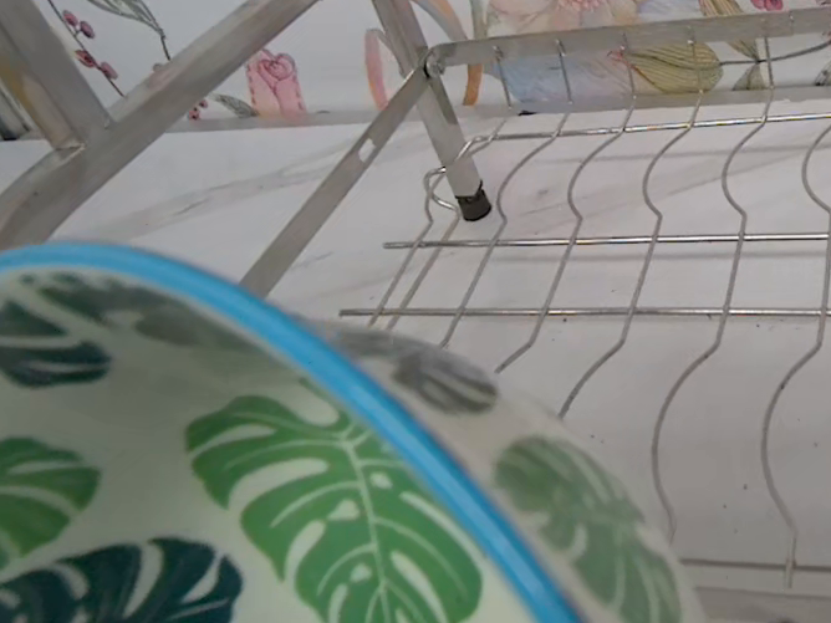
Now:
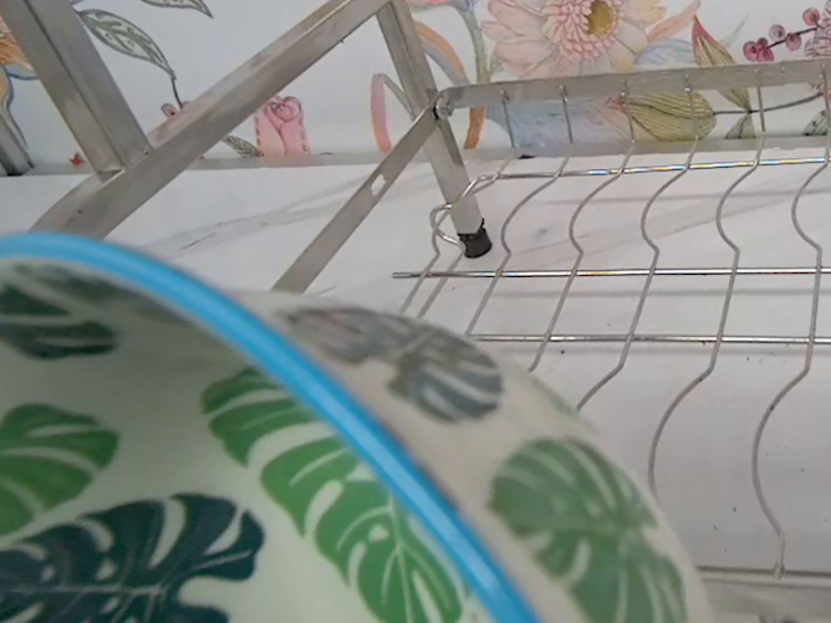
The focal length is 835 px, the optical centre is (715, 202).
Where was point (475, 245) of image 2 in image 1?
[473, 208]
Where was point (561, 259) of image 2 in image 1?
[560, 224]
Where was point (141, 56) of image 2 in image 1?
[128, 15]
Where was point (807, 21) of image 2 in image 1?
out of view
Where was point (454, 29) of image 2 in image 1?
out of view
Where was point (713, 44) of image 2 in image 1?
out of view
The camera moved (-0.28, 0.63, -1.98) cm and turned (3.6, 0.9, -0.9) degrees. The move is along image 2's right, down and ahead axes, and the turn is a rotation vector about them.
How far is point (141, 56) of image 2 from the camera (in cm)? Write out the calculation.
Match in image 1: (128, 15)
Lens distortion: small, but non-square pixels can throw off triangulation
Estimated depth ≈ 64.2 cm
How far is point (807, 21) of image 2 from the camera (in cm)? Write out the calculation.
Match in image 1: out of view, so can't triangulate
Estimated depth ≈ 52.3 cm
